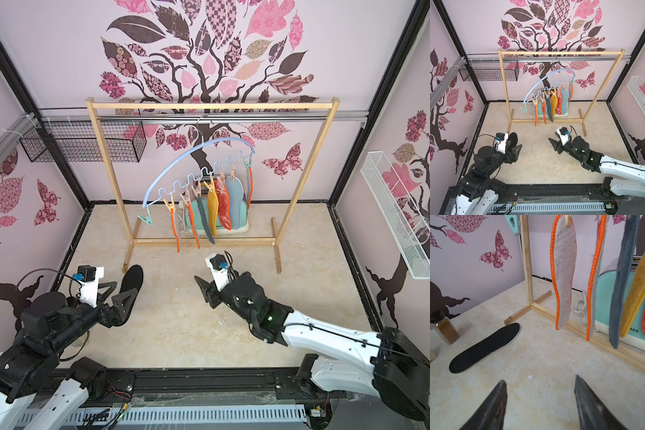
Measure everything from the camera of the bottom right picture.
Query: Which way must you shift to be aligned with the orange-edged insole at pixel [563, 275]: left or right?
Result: right
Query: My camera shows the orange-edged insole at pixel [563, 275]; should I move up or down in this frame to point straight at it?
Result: up
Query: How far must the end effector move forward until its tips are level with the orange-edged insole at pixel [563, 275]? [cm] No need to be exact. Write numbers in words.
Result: fourteen centimetres
